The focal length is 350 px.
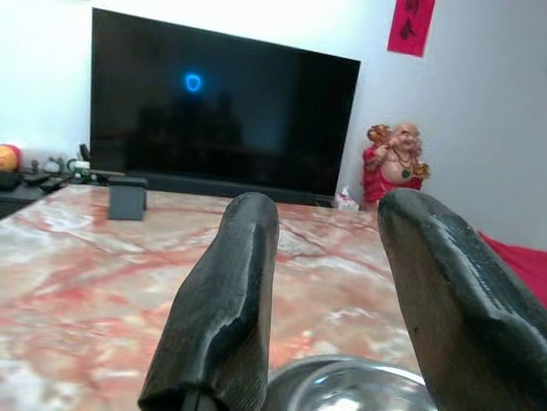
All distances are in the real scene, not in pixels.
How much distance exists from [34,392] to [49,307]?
121mm

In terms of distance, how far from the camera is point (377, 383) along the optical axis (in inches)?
10.57

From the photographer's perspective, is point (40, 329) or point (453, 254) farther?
point (40, 329)

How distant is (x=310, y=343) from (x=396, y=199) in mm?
323

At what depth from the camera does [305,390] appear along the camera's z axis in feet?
0.799

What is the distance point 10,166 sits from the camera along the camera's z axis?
140.0cm

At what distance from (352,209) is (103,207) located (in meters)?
1.129

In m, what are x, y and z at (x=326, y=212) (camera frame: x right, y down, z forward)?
(0.141, 0.031, 0.911)

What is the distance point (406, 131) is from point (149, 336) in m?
1.448

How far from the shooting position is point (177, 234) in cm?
62.4

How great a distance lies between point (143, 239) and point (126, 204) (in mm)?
117

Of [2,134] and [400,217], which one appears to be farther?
[2,134]

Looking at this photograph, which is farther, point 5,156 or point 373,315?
point 5,156

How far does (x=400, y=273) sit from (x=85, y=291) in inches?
16.67

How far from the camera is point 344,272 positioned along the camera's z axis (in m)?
0.563

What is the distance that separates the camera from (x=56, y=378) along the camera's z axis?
28.6cm

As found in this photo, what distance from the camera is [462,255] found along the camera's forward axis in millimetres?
64

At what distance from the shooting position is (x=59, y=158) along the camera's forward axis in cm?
149.4

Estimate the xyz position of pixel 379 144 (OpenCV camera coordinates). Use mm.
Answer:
(481, -258, 1565)

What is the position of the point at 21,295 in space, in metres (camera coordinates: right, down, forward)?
(-0.285, 0.107, 0.388)

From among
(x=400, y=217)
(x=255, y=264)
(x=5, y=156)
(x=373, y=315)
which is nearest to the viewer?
(x=255, y=264)

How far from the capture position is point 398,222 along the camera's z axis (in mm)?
87

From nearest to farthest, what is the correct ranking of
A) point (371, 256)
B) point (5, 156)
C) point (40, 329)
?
point (40, 329), point (371, 256), point (5, 156)
